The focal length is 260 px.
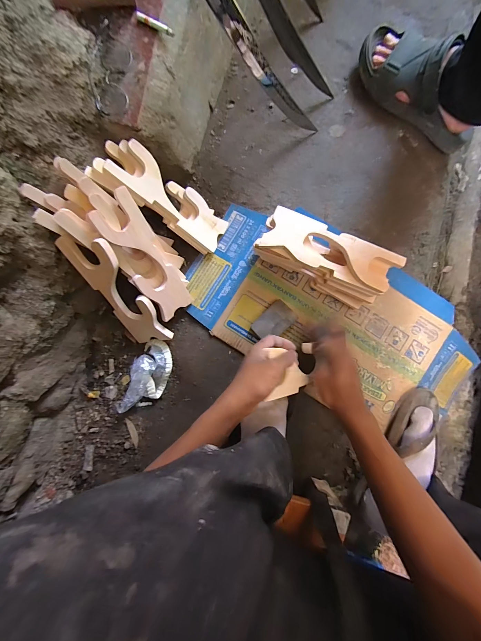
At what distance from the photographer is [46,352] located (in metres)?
0.464

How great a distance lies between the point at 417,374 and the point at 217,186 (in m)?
0.561

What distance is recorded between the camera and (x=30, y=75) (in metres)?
0.371

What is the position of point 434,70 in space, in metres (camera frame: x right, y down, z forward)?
(0.348, -0.448, 0.474)

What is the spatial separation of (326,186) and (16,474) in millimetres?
782

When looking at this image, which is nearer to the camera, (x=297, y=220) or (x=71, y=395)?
(x=297, y=220)

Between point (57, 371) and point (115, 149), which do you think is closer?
point (115, 149)

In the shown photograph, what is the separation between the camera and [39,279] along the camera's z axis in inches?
16.52

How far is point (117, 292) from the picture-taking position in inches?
18.34

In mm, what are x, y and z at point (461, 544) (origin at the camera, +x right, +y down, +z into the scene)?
(213, 216, 255)

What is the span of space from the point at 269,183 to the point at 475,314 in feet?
2.075

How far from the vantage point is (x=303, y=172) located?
54.5cm

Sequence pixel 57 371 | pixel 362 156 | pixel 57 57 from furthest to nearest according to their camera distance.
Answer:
1. pixel 362 156
2. pixel 57 371
3. pixel 57 57

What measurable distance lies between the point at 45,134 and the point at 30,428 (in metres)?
0.480

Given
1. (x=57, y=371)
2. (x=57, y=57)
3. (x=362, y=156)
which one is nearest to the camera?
(x=57, y=57)

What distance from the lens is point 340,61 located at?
57.1cm

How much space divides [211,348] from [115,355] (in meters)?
0.192

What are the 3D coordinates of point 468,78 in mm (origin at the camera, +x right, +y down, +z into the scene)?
(377, -399, 437)

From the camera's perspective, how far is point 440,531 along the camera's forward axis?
0.263 meters

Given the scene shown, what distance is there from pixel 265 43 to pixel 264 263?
47.2 cm

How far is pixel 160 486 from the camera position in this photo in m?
0.140

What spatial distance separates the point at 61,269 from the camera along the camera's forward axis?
0.431 metres

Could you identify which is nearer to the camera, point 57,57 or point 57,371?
point 57,57
